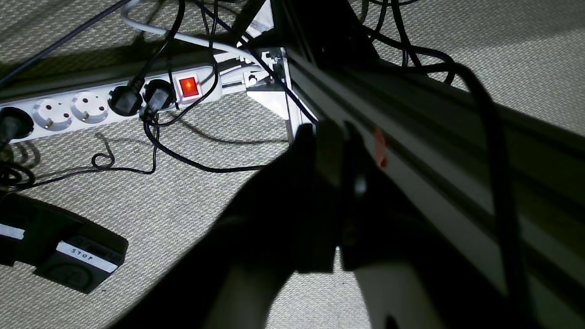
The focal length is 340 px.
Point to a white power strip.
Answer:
[82, 105]

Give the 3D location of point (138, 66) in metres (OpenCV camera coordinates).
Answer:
(-0.222, -0.143, 0.514)

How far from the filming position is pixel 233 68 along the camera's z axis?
51.4 cm

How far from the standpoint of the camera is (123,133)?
59.0cm

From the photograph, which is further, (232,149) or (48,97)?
(232,149)

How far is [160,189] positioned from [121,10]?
0.300 m

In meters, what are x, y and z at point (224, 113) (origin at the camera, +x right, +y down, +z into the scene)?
(-0.116, -0.089, 0.604)

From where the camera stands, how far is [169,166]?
629 mm

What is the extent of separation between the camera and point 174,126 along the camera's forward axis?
60.0 cm

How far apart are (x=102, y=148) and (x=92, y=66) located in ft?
0.446

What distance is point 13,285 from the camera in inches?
26.92

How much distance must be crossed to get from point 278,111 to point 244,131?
0.084 meters

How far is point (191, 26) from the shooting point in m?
0.525

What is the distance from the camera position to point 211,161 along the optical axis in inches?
25.17

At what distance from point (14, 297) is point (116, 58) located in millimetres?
520

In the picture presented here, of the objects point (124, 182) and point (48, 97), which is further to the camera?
point (124, 182)

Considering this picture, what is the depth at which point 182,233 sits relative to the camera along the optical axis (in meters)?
0.694
